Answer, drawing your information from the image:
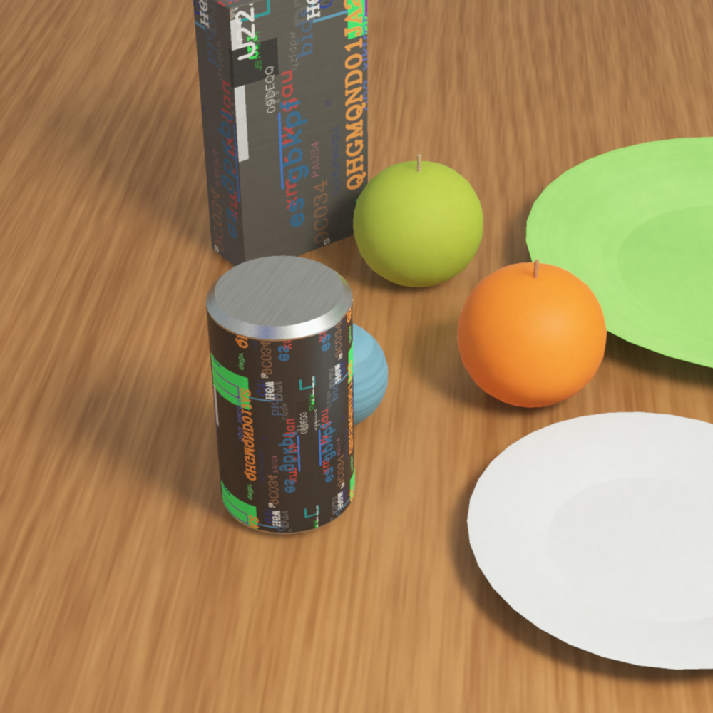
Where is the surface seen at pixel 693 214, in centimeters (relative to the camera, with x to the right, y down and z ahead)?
(21.4, -9.0, 96.0)

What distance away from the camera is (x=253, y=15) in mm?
824

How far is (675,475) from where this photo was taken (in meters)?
0.75

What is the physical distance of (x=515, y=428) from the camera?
0.79m

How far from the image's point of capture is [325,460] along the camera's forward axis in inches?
27.63

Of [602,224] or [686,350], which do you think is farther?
[602,224]

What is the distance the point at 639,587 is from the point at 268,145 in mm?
344

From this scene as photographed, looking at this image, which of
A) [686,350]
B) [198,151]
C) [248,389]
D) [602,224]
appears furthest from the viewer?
[198,151]

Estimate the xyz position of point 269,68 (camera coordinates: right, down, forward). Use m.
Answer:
(-0.049, -0.162, 0.848)

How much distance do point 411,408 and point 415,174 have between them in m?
0.15

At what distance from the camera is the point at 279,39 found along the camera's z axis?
84.2 centimetres

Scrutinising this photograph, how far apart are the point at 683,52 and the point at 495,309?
0.49m

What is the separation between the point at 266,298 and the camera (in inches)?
26.48

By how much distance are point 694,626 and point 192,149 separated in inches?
20.92

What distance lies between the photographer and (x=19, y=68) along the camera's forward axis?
1155 millimetres

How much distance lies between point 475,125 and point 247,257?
9.73 inches

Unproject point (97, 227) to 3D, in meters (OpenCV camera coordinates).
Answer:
(-0.165, -0.083, 0.962)

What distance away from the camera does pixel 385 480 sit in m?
0.76

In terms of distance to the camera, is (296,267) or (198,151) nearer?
(296,267)

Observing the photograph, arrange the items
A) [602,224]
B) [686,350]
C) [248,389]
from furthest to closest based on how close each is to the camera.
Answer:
[602,224] > [686,350] > [248,389]

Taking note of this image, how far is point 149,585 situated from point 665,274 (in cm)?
38.1

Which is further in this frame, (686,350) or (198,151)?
(198,151)

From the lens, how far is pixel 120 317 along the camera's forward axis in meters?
0.88
